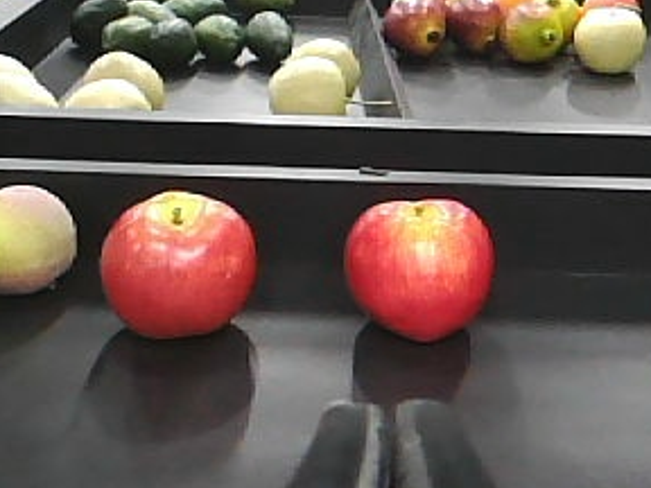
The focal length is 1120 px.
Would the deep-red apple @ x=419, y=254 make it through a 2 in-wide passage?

Nope.

